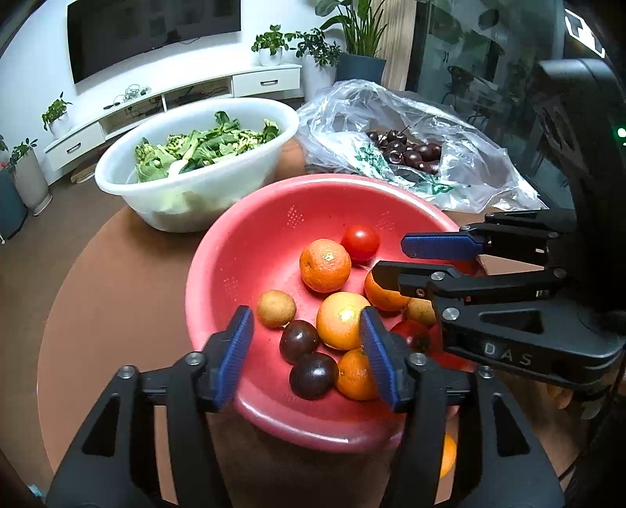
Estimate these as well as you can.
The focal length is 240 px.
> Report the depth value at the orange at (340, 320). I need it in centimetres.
13.8cm.
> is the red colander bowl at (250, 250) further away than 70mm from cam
Yes.
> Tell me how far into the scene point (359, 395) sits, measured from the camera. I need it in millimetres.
113mm.
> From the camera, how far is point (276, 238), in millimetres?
183mm.
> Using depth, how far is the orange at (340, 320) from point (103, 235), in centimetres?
29.4cm.
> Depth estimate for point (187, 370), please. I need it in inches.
2.6in.
